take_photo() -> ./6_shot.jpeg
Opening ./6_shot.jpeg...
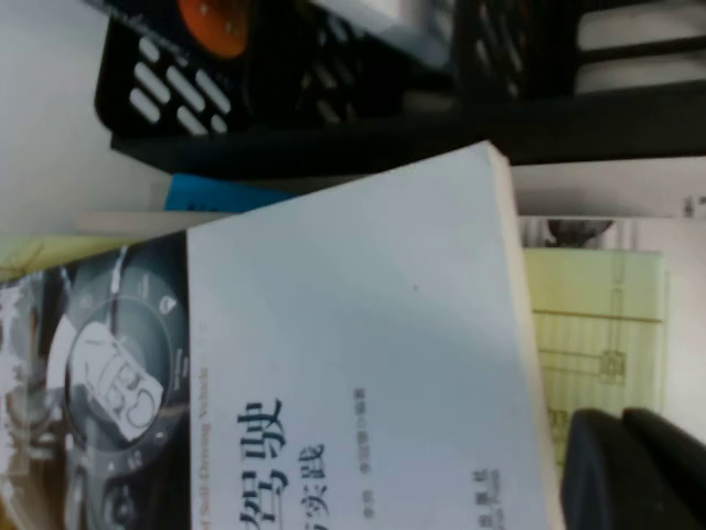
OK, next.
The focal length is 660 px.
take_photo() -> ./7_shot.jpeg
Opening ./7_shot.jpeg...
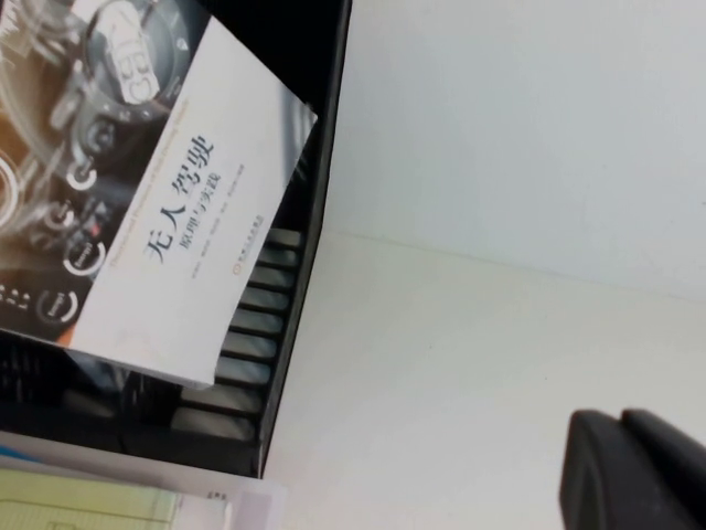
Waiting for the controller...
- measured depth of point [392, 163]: 22in
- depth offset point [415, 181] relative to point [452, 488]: 3in
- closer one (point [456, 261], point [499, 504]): point [499, 504]
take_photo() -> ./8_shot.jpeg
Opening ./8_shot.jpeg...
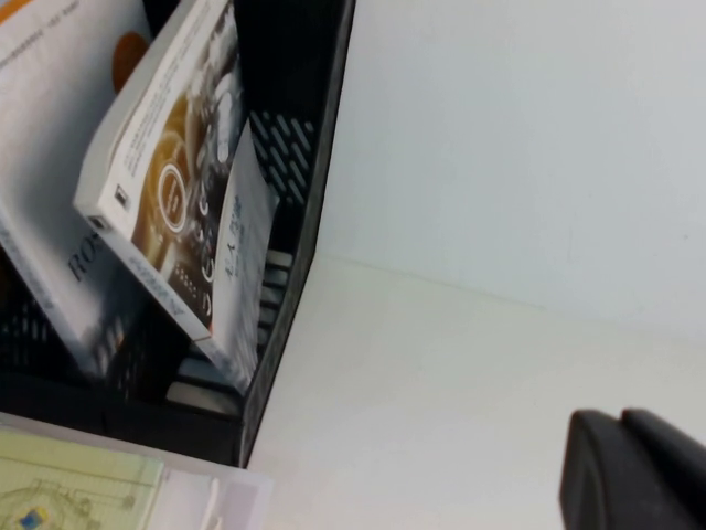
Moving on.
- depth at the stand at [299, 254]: 19in
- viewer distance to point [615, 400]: 23in
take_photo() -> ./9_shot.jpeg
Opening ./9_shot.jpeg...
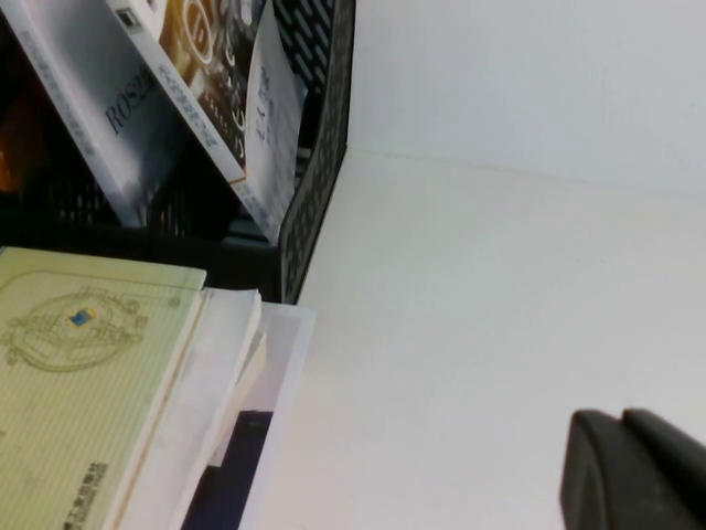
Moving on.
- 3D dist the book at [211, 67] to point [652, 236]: 16in
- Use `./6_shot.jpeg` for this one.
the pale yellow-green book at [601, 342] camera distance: 6in
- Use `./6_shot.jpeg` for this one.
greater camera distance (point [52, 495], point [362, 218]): point [52, 495]
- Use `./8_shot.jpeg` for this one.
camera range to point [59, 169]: 15in
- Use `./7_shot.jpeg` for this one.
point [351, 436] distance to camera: 20in
